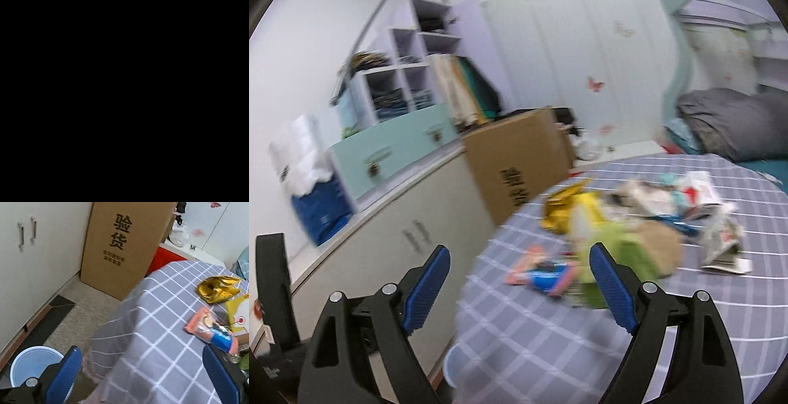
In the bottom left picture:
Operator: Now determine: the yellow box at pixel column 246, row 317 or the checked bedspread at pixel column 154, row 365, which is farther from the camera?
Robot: The yellow box, I'd say.
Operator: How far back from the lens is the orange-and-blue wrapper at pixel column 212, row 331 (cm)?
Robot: Around 21.5 centimetres.
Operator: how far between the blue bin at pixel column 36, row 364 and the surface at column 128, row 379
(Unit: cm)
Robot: About 63.1 centimetres, straight-line.
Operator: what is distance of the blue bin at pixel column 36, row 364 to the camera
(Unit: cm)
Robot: 64.4 centimetres from the camera.
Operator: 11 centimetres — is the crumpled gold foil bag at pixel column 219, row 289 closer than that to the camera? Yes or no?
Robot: No
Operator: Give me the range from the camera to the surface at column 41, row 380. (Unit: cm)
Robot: I'd say 7.3 centimetres.
